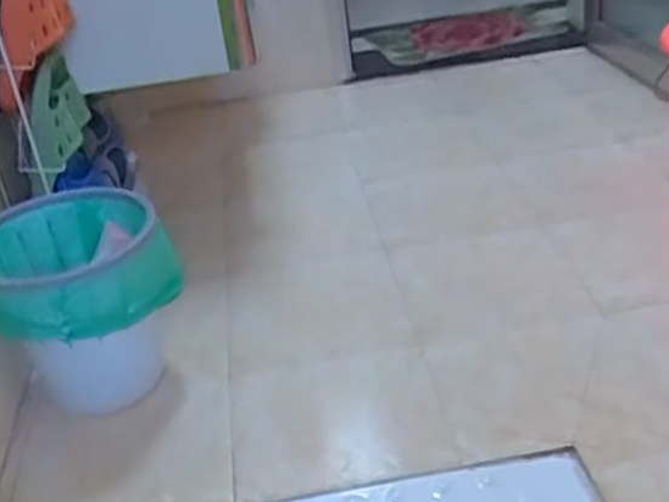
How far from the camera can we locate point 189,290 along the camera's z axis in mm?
1485

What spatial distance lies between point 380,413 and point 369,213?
0.670 meters

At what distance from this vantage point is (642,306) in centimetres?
131.2

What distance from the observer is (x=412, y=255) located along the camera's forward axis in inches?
57.89

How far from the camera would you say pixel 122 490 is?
1.094m

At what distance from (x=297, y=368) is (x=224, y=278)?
27.8 cm

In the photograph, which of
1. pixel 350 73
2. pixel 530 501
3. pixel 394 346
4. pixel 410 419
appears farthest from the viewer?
pixel 350 73

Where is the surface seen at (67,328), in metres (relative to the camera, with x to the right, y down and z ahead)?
(-0.348, 0.101, 1.089)

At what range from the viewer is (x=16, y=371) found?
114.5 centimetres

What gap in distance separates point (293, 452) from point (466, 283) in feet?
1.549

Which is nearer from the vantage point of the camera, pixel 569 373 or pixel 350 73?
pixel 569 373

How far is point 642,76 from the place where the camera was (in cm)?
214.3

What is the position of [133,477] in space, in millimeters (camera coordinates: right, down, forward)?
(-268, 302, 1112)

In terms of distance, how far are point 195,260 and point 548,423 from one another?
0.727 metres

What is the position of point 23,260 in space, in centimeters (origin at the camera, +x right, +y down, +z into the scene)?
(-46.0, 1.4, 123.7)

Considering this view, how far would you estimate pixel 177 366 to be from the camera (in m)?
1.318

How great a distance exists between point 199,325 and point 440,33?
1.450 m

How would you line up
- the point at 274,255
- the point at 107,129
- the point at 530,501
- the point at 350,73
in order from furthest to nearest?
the point at 350,73, the point at 107,129, the point at 274,255, the point at 530,501

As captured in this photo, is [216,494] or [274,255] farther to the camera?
[274,255]

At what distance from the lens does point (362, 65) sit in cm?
224.2

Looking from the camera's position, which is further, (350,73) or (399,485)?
(350,73)

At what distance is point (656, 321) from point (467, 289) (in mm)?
306

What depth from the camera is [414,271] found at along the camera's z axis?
4.734 feet
